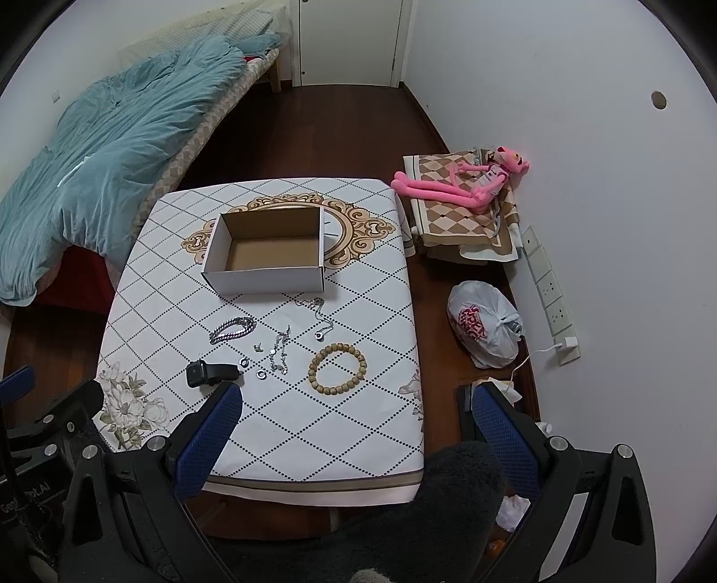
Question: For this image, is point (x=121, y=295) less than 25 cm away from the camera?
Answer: nope

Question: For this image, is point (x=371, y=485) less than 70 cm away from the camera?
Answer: yep

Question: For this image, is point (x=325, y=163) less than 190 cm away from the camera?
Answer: yep

